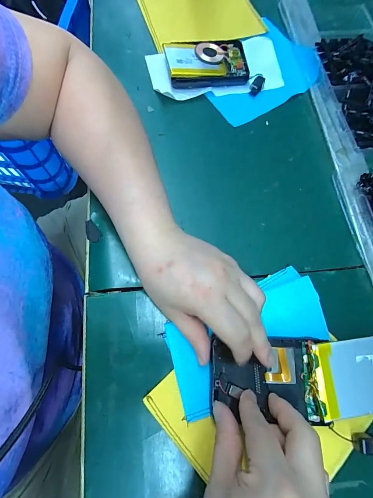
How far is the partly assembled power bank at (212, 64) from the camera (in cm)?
37.5
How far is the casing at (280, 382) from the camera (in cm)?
24.6
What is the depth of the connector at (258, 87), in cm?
37.2
